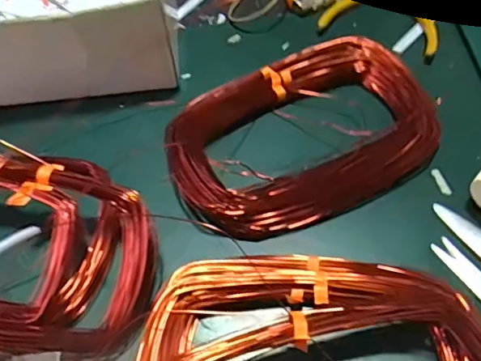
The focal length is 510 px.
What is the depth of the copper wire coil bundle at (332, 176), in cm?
33.9
